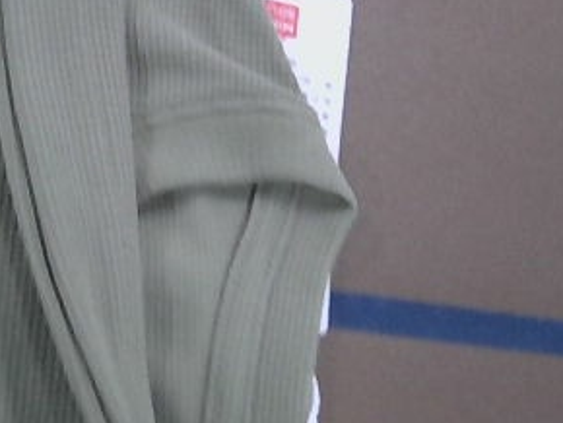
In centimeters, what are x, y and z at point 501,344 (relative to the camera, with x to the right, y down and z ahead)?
(5.7, 3.5, 24.5)

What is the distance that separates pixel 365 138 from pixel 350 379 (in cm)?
6.7

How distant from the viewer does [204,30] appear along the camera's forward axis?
24.6 centimetres

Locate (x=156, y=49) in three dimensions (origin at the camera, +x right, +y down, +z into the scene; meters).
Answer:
(-0.033, -0.043, 0.239)

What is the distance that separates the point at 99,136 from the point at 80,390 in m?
0.07

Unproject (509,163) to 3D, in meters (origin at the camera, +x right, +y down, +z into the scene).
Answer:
(0.063, -0.013, 0.266)

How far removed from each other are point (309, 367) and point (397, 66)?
0.10 m

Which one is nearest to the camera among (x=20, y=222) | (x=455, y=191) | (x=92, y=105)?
(x=20, y=222)

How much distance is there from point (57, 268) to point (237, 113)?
0.07 metres

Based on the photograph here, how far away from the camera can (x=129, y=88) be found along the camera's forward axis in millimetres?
231

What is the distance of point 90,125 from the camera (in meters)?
0.22

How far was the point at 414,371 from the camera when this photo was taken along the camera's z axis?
0.766 feet

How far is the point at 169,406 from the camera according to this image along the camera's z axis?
0.671 ft

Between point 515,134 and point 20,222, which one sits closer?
point 20,222

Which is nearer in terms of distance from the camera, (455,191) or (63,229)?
(63,229)

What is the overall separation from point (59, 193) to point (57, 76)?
0.107ft

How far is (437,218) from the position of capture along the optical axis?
0.25 m

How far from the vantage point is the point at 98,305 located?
206 mm

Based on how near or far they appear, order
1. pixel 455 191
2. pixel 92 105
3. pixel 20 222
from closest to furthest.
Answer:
pixel 20 222 → pixel 92 105 → pixel 455 191

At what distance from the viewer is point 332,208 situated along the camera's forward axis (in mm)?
239

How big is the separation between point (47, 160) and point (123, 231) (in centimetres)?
2.6

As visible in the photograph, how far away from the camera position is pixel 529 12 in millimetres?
287
